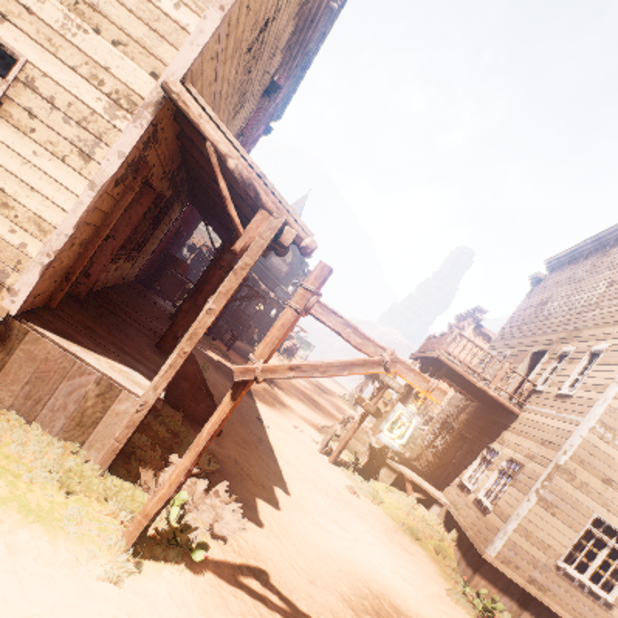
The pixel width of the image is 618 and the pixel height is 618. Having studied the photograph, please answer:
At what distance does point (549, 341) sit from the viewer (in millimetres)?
18741

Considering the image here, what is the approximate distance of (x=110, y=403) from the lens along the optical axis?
5.58 metres

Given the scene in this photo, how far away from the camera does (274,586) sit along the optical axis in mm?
5985

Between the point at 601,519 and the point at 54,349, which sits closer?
the point at 54,349

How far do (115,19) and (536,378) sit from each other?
1635 centimetres

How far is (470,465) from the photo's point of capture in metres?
17.3

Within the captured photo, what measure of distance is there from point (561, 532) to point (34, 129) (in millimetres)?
13492

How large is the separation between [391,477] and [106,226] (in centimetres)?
1325

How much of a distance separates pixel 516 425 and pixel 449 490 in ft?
10.9

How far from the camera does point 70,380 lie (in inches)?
215

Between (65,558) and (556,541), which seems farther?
(556,541)

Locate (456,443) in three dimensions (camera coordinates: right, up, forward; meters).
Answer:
(5.73, -5.40, 20.07)

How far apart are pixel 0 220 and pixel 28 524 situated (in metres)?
3.18

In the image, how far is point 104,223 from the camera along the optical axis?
21.2 ft

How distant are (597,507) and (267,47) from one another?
1269 cm

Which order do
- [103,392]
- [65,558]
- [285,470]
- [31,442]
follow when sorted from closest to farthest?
[65,558], [31,442], [103,392], [285,470]

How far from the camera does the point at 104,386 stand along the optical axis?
5.55m

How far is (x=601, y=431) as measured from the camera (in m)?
12.4

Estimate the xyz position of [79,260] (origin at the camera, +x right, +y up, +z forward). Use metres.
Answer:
(-3.10, 0.63, 6.44)

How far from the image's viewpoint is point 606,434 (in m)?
12.4

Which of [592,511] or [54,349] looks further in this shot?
[592,511]

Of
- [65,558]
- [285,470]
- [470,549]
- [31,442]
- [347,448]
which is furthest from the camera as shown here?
[347,448]

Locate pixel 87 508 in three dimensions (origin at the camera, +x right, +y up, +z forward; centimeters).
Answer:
(-226, -203, 478)
